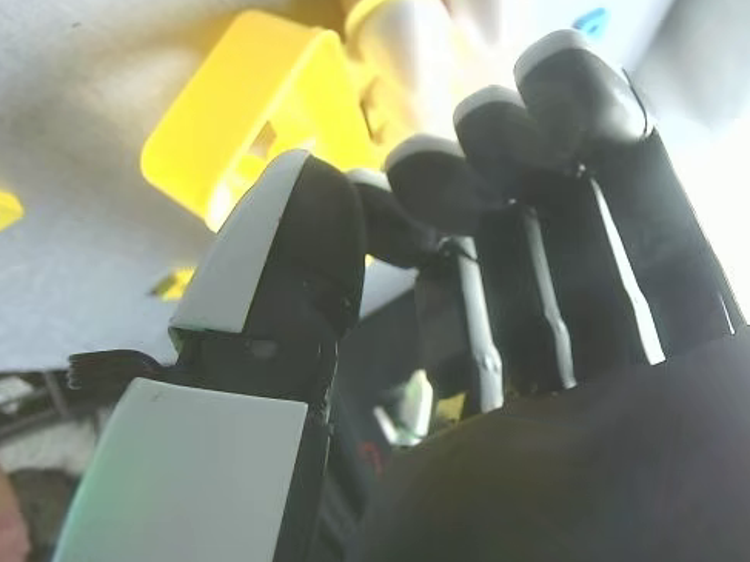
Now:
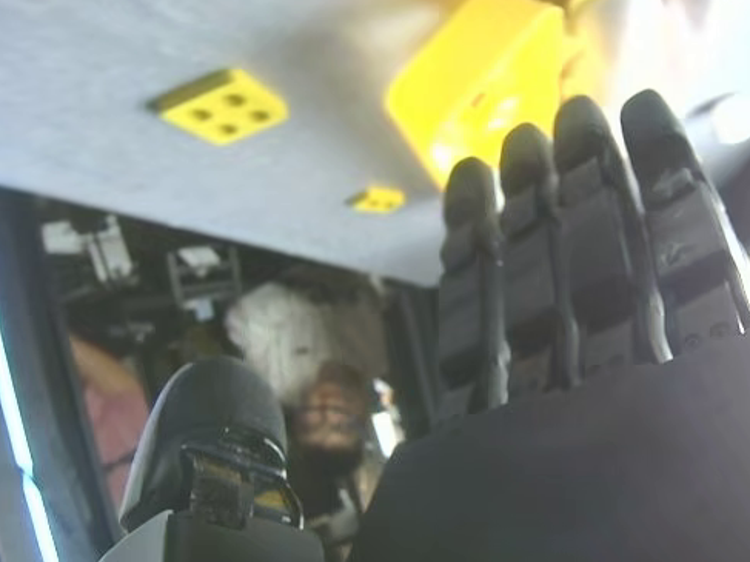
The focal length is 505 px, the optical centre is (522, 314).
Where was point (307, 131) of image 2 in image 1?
[61, 223]
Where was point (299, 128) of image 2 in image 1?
[49, 222]
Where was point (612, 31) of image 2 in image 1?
[402, 50]
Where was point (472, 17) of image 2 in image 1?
[229, 55]
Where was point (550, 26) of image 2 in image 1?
[330, 52]
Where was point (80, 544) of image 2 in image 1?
out of view
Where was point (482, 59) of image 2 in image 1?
[251, 100]
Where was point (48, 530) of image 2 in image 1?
out of view
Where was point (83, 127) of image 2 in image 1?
out of view
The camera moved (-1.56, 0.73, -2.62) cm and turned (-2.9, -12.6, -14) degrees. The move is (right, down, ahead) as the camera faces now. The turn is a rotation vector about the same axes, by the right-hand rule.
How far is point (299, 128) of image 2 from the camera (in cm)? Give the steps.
Same point in image 1: (49, 222)
Lens distortion: too large to triangulate
Estimated depth ≈ 27.8 cm
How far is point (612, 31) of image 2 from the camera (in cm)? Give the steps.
Same point in image 1: (402, 50)
Lens distortion: small
Corrected for the turn = (402, 50) rotated by (2.9, 12.6, 14) degrees = (583, 12)
Parallax in x = 583 - 612 = -29 px
Pixels from centre = 583 - 522 = 61 px
Depth = (focal length * move right - pixels from centre * move ahead) / parallax = (505 * (-1.56) - 61 * (-2.62)) / (-29) = (-787.8 - (-159.82)) / (-29) = -627.98 / (-29) = 21.7 cm
